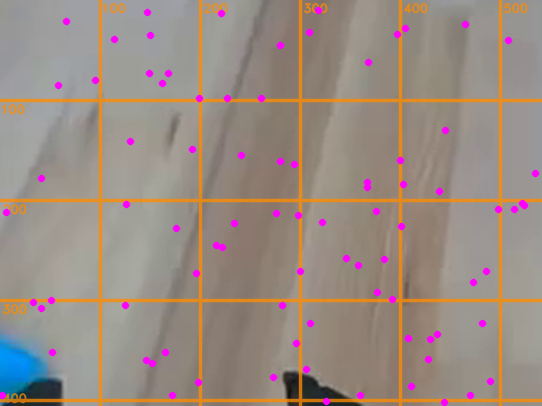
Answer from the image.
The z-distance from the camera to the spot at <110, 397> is 20.0 centimeters.
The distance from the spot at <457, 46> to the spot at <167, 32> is 11.2 centimeters.
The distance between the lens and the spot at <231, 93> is 27.7 centimeters.
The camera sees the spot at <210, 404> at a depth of 20.7 centimeters.
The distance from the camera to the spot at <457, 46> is 32.0 centimeters.
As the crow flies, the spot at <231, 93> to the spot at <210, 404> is 11.6 centimeters.
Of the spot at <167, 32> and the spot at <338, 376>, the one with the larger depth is the spot at <167, 32>.
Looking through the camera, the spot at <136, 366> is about 20.8 centimeters away.
